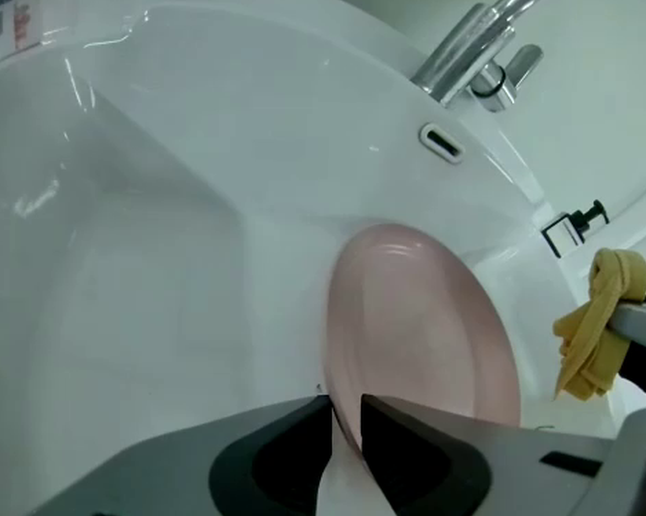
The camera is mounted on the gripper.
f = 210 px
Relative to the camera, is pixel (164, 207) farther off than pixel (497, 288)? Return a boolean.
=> false
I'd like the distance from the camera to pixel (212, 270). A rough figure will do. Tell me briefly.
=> From the lens, pixel (212, 270) is about 139 mm away.
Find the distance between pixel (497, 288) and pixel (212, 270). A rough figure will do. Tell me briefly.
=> Straight-line distance, pixel (497, 288) to pixel (212, 270): 401 mm.
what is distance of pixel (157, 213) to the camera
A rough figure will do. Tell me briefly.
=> Pixel (157, 213) sits 135 mm from the camera.
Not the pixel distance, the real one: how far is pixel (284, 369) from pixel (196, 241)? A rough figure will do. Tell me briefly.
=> As the crow flies, pixel (284, 369) to pixel (196, 241) is 111 mm.
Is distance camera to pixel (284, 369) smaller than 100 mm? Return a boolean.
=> false
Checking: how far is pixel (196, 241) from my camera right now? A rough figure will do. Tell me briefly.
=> The camera is separated from pixel (196, 241) by 143 mm.
